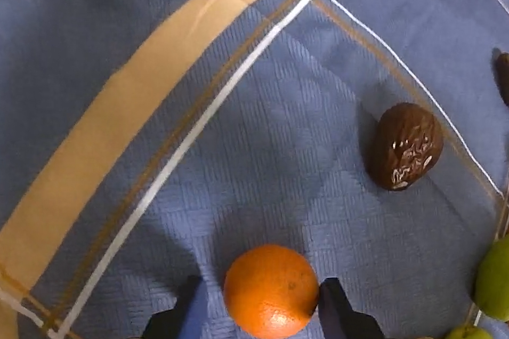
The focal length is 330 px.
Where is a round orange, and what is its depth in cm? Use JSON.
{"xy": [270, 285], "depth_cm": 10.4}
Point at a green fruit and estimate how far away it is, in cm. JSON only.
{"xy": [504, 276], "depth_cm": 14.0}
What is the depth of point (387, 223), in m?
0.149
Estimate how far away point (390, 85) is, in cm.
16.0
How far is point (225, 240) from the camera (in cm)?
12.8
